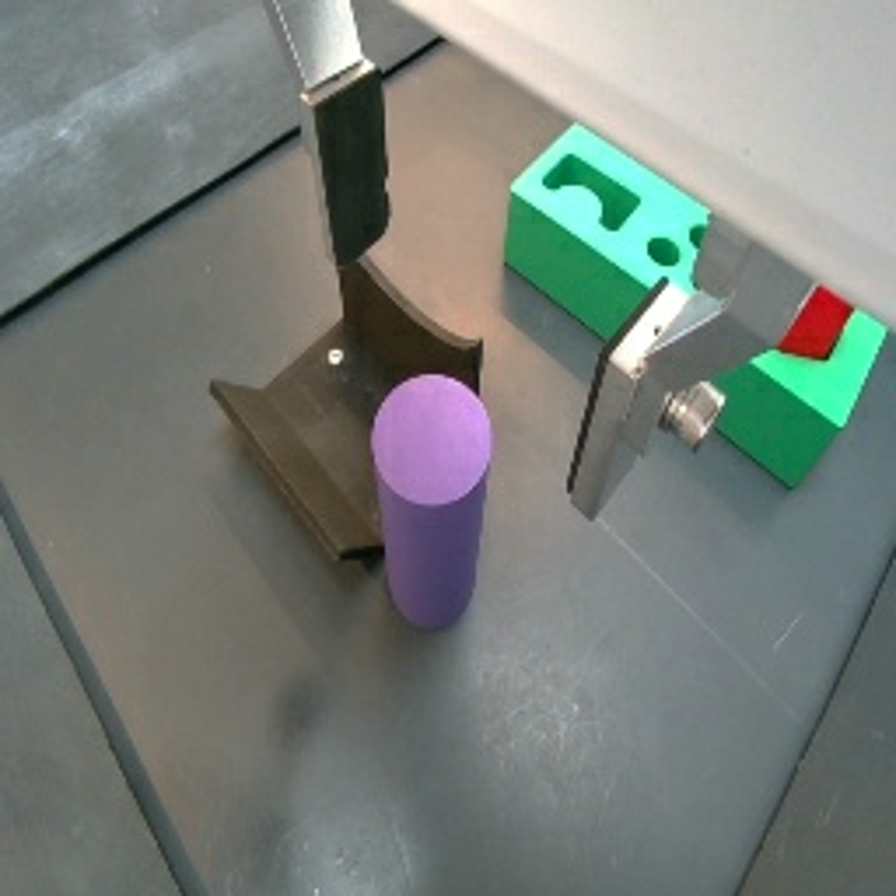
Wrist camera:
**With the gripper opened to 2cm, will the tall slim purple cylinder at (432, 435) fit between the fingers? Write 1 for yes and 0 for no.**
0

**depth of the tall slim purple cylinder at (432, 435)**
Roughly 22.6cm from the viewpoint.

